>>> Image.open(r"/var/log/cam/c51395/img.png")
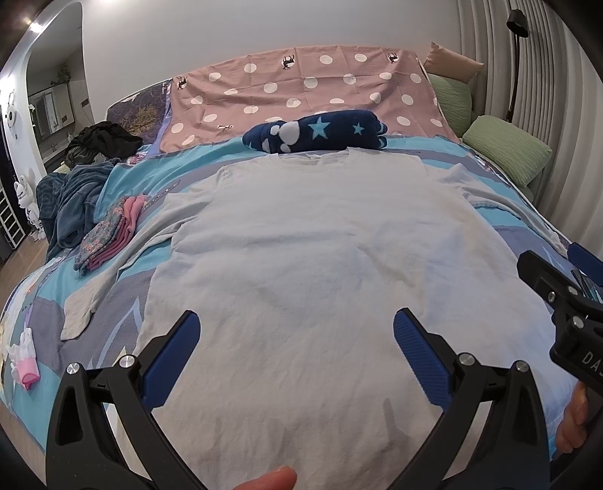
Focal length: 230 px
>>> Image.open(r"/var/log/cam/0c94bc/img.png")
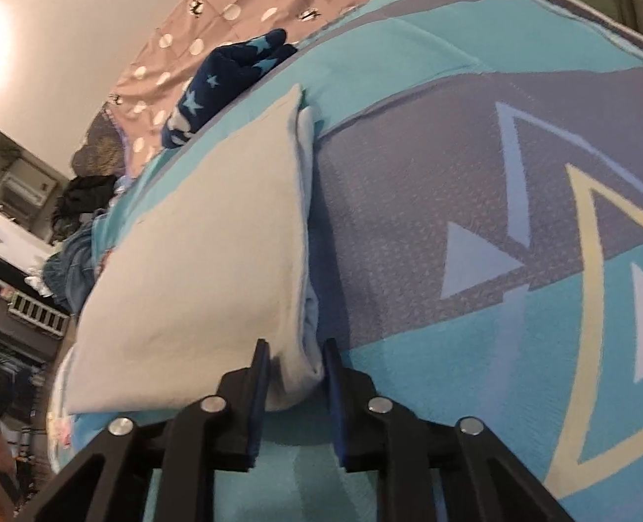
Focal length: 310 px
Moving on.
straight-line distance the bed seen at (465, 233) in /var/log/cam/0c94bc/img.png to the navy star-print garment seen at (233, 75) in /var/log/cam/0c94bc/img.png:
0.462 m.
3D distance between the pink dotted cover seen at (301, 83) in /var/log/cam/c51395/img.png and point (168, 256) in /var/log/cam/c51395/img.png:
1.072 m.
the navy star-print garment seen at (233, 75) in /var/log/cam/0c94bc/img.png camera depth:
0.417 m.
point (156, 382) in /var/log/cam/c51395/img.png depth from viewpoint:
0.061 m.
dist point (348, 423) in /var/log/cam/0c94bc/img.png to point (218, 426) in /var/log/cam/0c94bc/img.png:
0.035 m.
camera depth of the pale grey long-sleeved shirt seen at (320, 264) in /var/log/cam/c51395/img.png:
0.229 m.
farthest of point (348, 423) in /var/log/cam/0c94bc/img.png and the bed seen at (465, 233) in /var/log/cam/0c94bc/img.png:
The bed seen at (465, 233) in /var/log/cam/0c94bc/img.png.
